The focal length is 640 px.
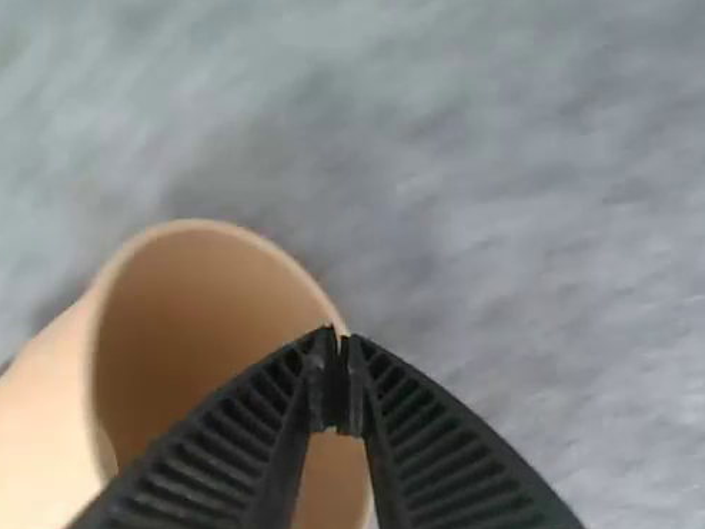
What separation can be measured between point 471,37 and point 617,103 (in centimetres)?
3.6

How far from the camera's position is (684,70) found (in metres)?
0.138

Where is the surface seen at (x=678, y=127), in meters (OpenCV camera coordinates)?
(0.075, -0.031, 0.143)

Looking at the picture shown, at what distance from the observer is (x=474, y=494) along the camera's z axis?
0.291ft

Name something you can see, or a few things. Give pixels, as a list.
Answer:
- tan paper cup (161, 337)

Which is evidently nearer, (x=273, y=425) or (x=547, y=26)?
(x=273, y=425)

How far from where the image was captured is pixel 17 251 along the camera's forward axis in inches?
6.56

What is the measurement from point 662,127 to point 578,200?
0.024m

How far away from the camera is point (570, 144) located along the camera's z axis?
146mm

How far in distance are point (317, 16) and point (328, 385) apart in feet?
0.257

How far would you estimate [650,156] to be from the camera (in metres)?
0.146

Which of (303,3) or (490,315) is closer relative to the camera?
(303,3)

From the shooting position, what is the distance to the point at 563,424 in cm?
17.9

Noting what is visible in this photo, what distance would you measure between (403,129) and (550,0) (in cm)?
4.1

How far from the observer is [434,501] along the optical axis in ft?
0.293

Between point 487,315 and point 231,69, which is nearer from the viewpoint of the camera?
point 231,69

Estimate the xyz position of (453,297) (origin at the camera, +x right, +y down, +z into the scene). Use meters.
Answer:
(0.026, 0.008, 0.164)

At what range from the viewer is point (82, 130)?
0.152 meters
